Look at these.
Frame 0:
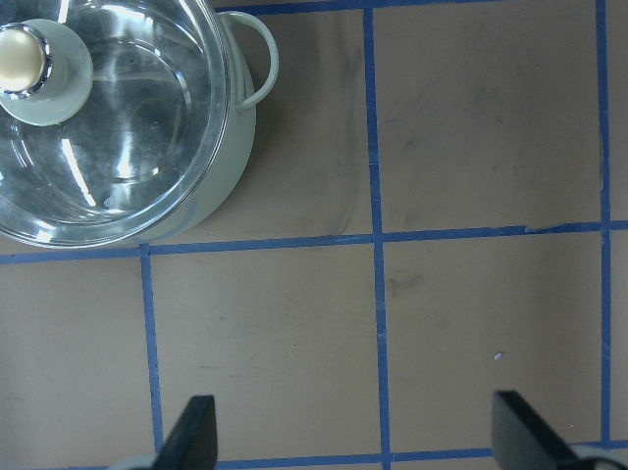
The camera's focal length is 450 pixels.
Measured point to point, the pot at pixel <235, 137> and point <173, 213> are eight centimetres apart.
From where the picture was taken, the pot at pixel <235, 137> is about thirty-seven centimetres away.
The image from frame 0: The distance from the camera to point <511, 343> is forty-eight centimetres.
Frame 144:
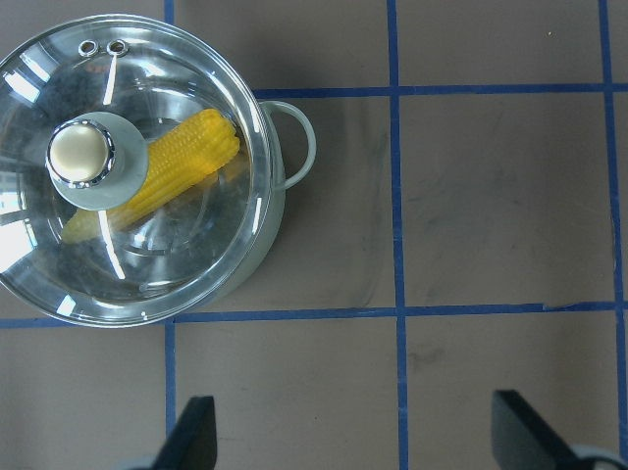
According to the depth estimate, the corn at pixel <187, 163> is thirty-nine centimetres from the camera.
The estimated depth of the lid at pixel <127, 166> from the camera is thirty-one centimetres.
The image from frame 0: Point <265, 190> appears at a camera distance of forty-seven centimetres.
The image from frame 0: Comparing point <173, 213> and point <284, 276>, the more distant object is point <284, 276>.
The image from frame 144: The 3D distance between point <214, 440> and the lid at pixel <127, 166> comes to twenty-two centimetres.
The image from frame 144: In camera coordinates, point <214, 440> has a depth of fourteen centimetres.
